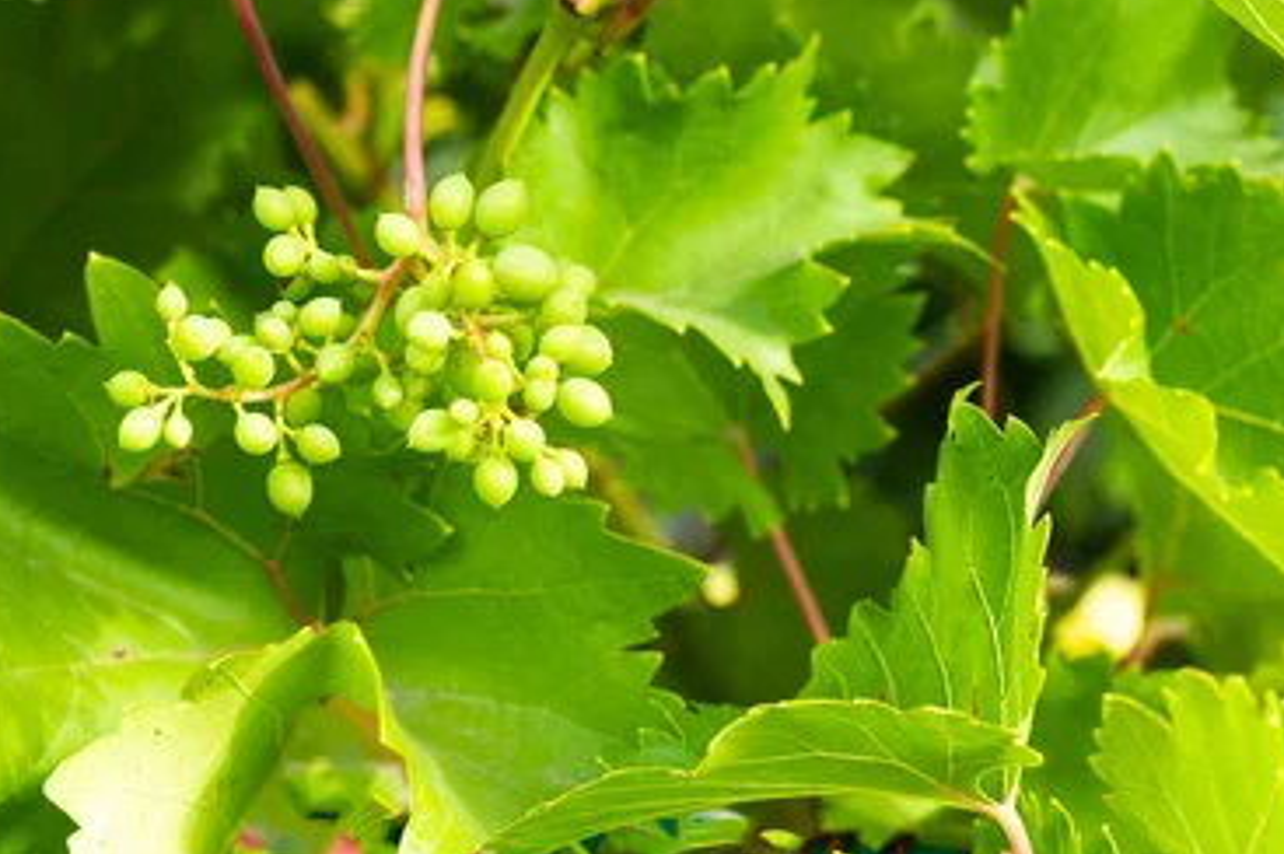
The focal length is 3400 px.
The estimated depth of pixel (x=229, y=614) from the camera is 0.525 m.
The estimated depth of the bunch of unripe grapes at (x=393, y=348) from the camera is 0.504 m.
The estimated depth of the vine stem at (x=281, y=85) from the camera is 0.550 m.
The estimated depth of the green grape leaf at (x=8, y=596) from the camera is 0.502 m.
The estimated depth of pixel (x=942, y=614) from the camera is 0.476 m.
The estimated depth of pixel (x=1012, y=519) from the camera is 0.473 m.
